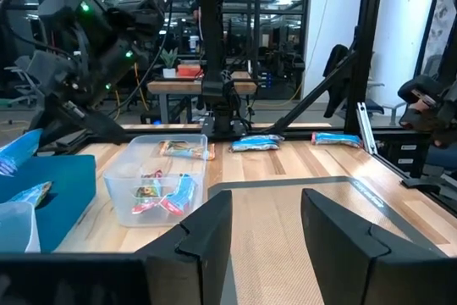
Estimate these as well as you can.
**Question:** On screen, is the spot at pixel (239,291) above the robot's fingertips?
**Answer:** No.

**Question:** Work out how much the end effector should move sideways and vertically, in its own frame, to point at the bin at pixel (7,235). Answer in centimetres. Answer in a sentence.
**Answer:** The gripper should go 27.4 cm to the left and 13.0 cm down.

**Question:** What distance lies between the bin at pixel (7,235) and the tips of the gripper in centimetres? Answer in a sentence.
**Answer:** I estimate 34.0 cm.

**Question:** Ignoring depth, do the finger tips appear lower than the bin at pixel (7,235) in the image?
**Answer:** No.

